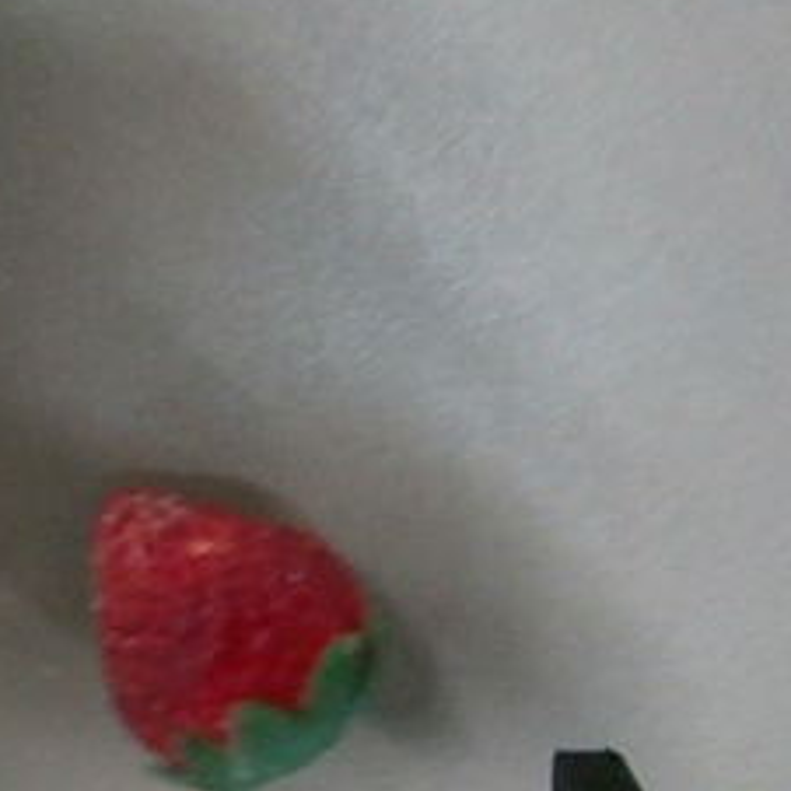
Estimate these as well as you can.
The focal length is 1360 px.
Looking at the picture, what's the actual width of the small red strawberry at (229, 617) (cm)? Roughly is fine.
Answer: Approx. 3cm.
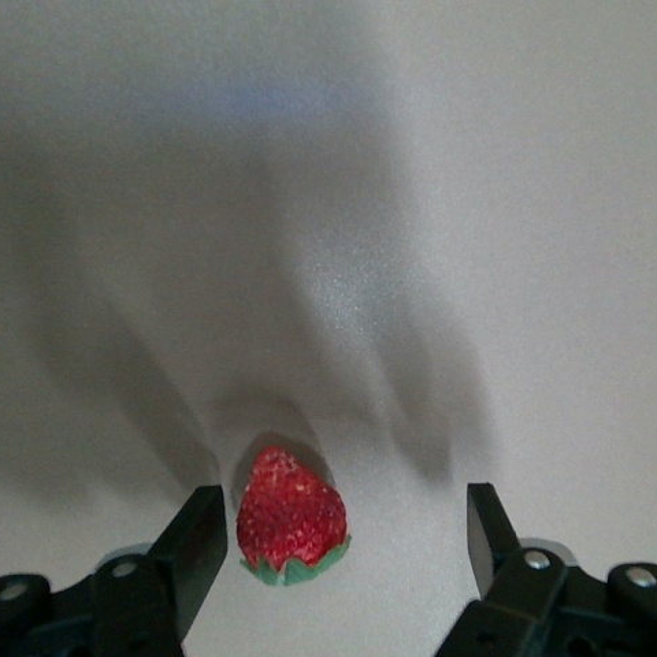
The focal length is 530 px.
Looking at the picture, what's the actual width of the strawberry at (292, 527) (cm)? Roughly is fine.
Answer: Approx. 3cm.
